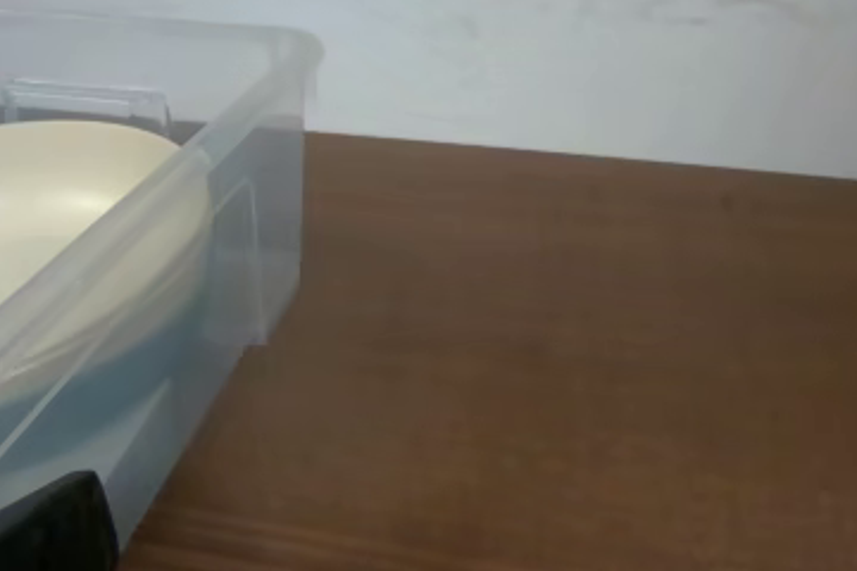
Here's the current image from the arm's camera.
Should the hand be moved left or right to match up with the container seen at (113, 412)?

Left

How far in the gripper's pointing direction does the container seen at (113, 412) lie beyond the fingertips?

Roughly 16.0 centimetres

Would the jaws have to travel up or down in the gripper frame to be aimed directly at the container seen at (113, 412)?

Down

